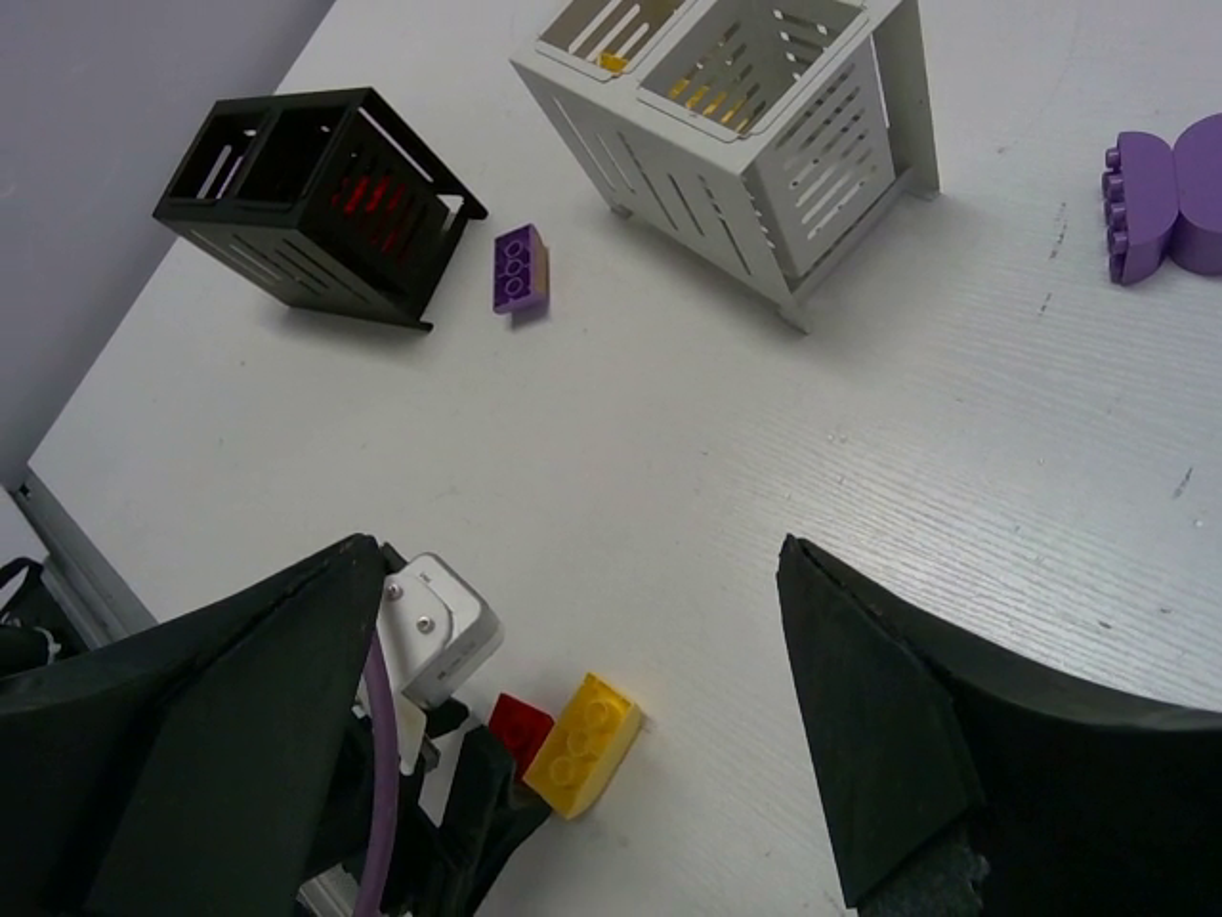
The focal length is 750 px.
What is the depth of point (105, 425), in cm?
73.8
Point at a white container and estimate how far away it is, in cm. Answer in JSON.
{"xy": [757, 128], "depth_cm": 31.2}
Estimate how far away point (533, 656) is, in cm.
42.1
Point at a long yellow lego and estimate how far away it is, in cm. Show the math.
Pixel: (587, 744)
Edge pixels: (550, 803), (619, 693)
Span in the image = sqrt((619 - 550)^2 + (803 - 693)^2) = 130 px
Actual span: about 6.2 cm
Distance = focal length * actual span / span in the image = 750 * 6.2 / 130 = 35.8 cm
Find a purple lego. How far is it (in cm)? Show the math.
Pixel: (520, 285)
Edge pixels: (495, 268), (547, 268)
Span in the image = 547 - 495 = 52 px
Actual span: about 3.7 cm
Distance = focal length * actual span / span in the image = 750 * 3.7 / 52 = 53.4 cm
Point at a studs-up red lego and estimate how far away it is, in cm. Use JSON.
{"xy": [520, 725], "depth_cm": 38.4}
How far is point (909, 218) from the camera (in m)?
0.41
